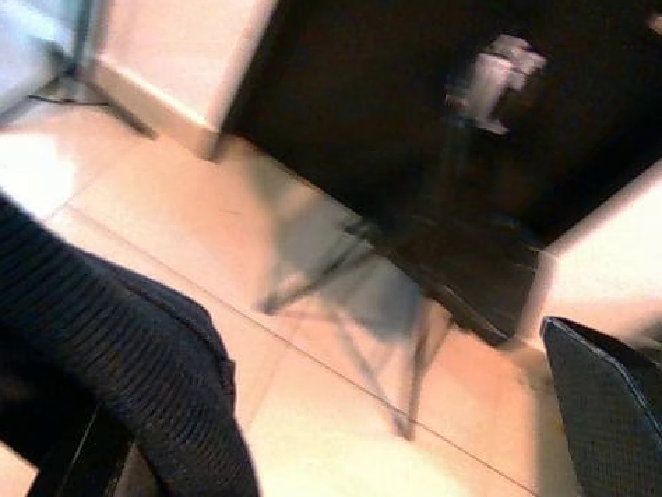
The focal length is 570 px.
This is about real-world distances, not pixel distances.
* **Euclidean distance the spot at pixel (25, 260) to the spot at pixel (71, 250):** 6 mm
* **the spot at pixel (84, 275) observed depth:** 69 mm
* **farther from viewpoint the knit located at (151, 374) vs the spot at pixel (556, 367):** the spot at pixel (556, 367)
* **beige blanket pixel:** not in view
